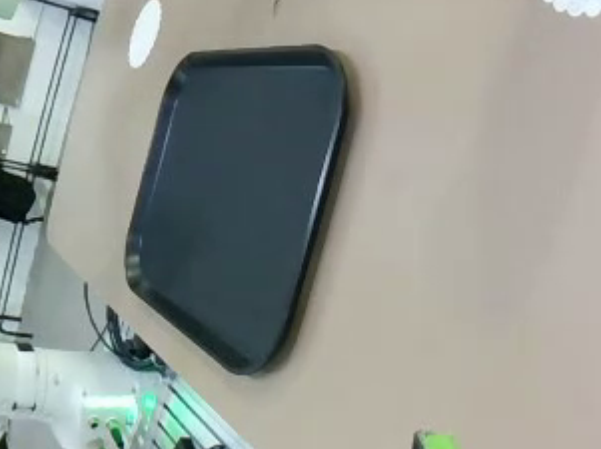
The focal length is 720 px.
Check whether the point at x=184, y=418 lies at a greater depth than the point at x=288, y=254. True or false?
true
camera distance: the point at x=68, y=434 less than the point at x=280, y=372? True or false?
false
Of the point at x=80, y=110 and the point at x=372, y=176, which one is farther from the camera?
the point at x=80, y=110
How distant is the point at x=288, y=254 from the point at x=80, y=110 in centimeters?
67.4 centimetres
how about the point at x=426, y=214, is it farther than 30 centimetres from the camera
True or false?
true
Please determine how far apart the point at x=280, y=372 and the point at x=372, y=176 are. Use centimeters.
16.0 centimetres
